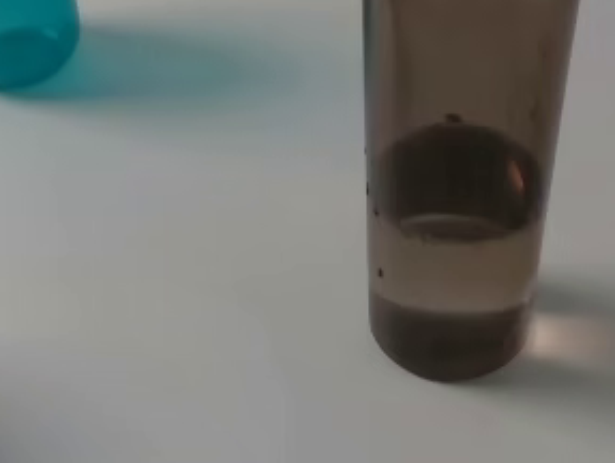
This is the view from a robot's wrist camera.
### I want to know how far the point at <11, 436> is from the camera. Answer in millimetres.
457

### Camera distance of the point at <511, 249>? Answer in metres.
0.427

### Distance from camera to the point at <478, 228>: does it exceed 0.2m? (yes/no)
yes

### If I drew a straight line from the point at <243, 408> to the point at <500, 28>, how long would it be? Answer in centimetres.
17.5

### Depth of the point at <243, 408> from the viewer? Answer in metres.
0.463

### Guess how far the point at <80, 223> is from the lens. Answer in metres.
0.535

